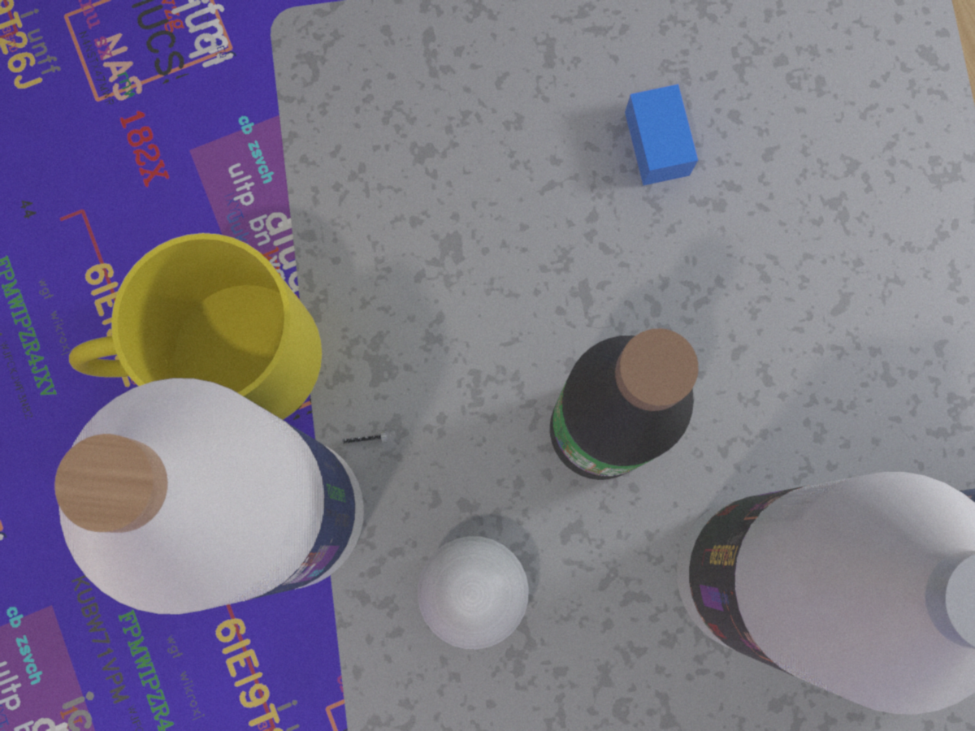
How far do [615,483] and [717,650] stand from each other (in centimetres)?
11.0

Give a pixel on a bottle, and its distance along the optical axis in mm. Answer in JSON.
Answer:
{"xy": [625, 403], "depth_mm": 448}

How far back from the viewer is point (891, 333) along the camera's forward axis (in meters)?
0.661

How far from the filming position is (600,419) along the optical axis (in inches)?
19.22

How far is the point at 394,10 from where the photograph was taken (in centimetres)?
69.4

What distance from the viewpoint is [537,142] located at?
680 millimetres

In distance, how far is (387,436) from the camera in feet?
2.132

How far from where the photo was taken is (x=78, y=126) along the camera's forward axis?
2.242 feet

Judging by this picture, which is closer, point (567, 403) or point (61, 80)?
point (567, 403)

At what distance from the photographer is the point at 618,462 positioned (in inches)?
20.31

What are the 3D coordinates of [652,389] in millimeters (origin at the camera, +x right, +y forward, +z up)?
(63, 422, -9)

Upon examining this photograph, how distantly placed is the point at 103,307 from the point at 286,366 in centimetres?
16.1

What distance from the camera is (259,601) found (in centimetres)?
63.7

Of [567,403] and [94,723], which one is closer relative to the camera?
[567,403]

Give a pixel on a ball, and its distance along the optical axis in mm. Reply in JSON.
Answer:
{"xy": [473, 592], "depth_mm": 577}

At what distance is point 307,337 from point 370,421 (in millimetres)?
73

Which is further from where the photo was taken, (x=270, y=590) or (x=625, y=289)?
(x=625, y=289)

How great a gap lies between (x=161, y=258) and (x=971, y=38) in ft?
4.004

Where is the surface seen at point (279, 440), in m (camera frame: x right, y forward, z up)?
(-0.078, 0.417, -0.028)
